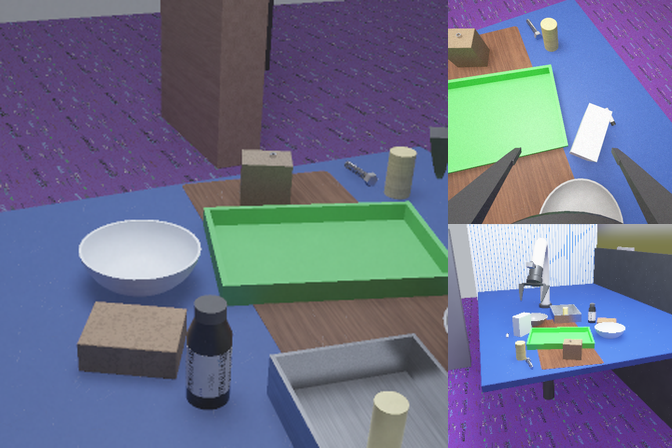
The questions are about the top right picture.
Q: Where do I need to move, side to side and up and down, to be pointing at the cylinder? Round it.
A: 0.04 meters to the left, then 0.16 meters up
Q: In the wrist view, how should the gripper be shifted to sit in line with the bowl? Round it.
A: 0.03 meters to the right, then 0.16 meters down
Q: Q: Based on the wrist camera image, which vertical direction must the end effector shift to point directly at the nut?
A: up
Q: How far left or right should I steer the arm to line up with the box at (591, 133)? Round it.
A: 0.04 meters to the right
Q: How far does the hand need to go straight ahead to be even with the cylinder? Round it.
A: ~0.24 meters
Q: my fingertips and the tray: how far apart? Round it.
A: ~0.24 meters
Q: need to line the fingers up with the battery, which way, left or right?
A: right
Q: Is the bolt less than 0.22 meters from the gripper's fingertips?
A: no
